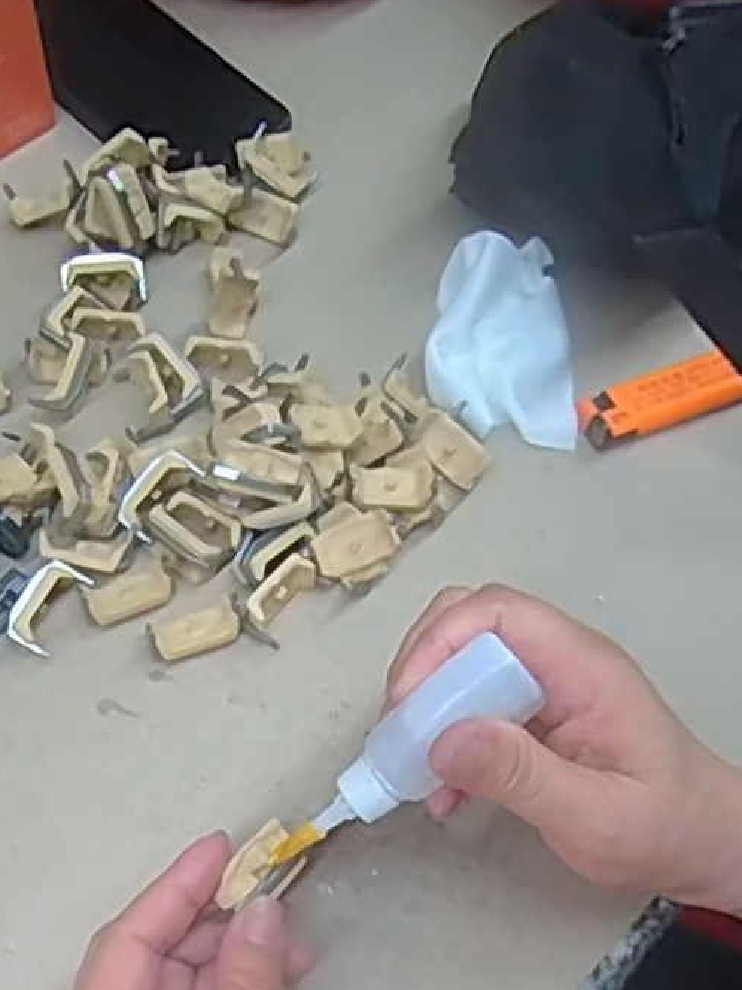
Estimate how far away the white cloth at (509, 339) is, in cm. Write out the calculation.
Endpoints: (501, 234), (522, 439)
Actual span ≈ 8.7 cm
Span in the image = √((522 - 501)² + (439 - 234)²) = 206 px
Focal length ≈ 1000 px
Depth = focal length × actual span / span in the image = 1000 × 8.7 / 206 = 42.2 cm
